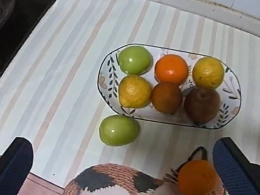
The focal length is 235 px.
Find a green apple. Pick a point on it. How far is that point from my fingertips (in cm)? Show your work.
Where the fingertips would meet: at (121, 133), depth ≈ 13.1 cm
Green apple: at (134, 59), depth ≈ 41.9 cm
Ahead = object depth − fingertip depth = 41.9 − 13.1 = 28.8 cm
Right of the fingertips ≈ 2.3 cm
Down from the fingertips ≈ -5.8 cm
Distance = √(ahead² + right² + down²) = √(28.8² + 2.3² + (-5.8)²) = 29.5 cm
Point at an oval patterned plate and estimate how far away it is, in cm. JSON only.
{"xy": [233, 89], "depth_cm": 42.8}
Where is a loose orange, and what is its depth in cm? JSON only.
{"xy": [197, 180], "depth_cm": 31.5}
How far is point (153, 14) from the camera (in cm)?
55.8
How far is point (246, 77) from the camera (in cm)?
47.0
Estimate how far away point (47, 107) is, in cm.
42.5
